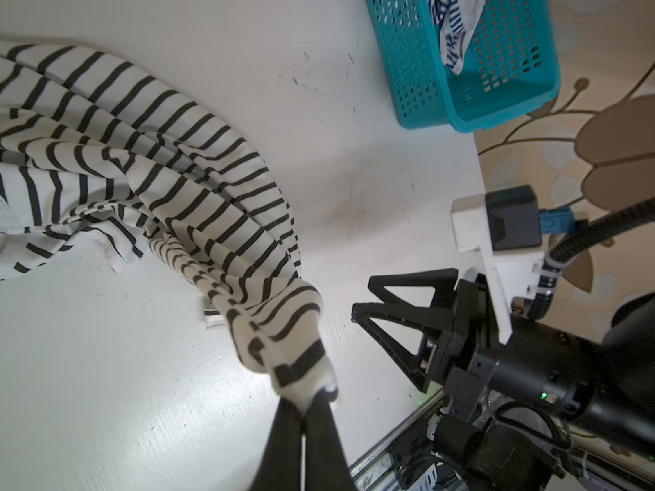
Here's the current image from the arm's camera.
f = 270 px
Operator: Say which is more distant from the camera: point (x=349, y=84) or point (x=265, y=396).
Robot: Point (x=349, y=84)
Operator: Say which is more distant from the camera: point (x=236, y=76) or point (x=56, y=217).
Robot: Point (x=236, y=76)
Operator: Say which is more distant from the camera: point (x=450, y=447) or point (x=46, y=172).
Robot: Point (x=450, y=447)
